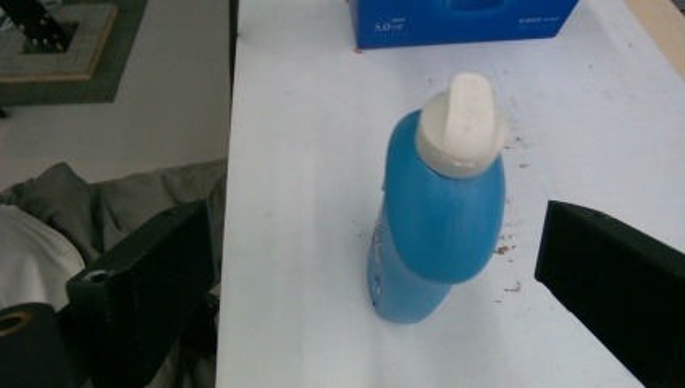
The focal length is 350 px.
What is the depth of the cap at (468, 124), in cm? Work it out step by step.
Actual size ≈ 3.2 cm
Opposite edges: (428, 165), (494, 99)
Size in the image = sqrt((494 - 428)^2 + (165 - 99)^2) = 93 px
Depth = focal length * actual size / size in the image = 350 * 3.2 / 93 = 12.0 cm
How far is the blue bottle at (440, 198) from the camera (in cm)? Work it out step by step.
Actual size ≈ 4.9 cm
Opposite edges: (386, 188), (503, 210)
Size in the image = sqrt((503 - 386)^2 + (210 - 188)^2) = 119 px
Depth = focal length * actual size / size in the image = 350 * 4.9 / 119 = 14.4 cm
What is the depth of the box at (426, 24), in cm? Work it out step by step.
Actual size ≈ 25.0 cm
Opposite edges: (353, 24), (563, 24)
Size in the image = 563 - 353 = 210 px
Depth = focal length * actual size / size in the image = 350 * 25.0 / 210 = 41.7 cm
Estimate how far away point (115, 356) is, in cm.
5.8
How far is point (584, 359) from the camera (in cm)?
26.2
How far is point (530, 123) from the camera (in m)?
0.367
